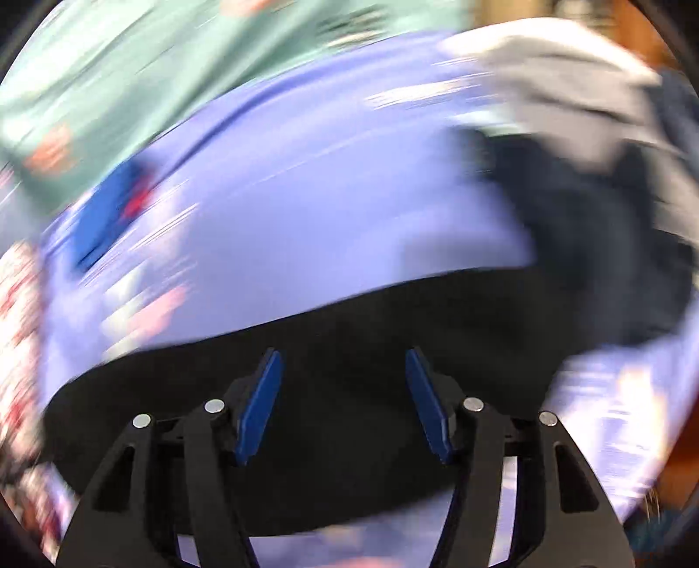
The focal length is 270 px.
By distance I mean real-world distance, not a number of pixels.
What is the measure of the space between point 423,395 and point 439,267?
0.174 m

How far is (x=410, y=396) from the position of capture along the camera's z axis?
0.652 ft

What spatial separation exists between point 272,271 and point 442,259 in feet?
0.579

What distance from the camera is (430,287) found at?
0.770ft

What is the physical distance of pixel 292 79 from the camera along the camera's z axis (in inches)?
16.38

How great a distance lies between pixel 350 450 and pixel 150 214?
460 millimetres

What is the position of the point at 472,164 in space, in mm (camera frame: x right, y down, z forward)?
(163, -155, 292)

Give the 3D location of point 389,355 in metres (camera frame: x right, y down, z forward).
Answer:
(0.037, 0.058, 0.217)

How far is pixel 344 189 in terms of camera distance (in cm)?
31.0

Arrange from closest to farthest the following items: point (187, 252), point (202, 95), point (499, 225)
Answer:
point (499, 225), point (187, 252), point (202, 95)

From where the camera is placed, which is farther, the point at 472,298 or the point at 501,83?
the point at 501,83

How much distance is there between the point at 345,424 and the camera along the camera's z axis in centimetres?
19.8

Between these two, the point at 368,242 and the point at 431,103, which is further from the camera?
the point at 431,103

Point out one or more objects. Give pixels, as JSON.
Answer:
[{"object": "teal sheet", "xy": [109, 66]}]

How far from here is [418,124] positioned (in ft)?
1.122

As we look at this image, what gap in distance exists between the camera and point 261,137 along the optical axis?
14.81 inches

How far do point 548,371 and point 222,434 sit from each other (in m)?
0.238

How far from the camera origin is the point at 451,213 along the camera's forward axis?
0.880 feet
